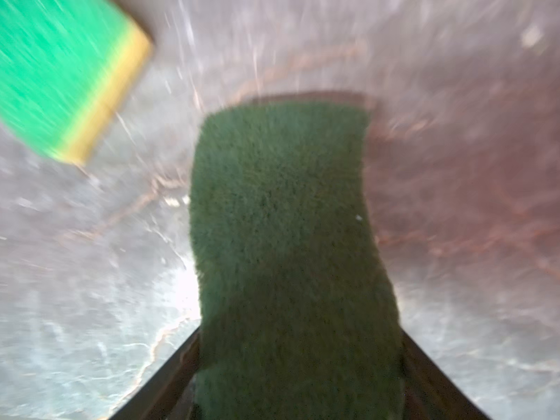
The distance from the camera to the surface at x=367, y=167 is 11 centimetres.
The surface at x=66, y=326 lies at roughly 14 centimetres from the camera.
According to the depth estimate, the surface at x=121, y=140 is 13 centimetres from the camera.
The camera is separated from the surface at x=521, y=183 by 10 centimetres.
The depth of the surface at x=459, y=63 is 10 centimetres.
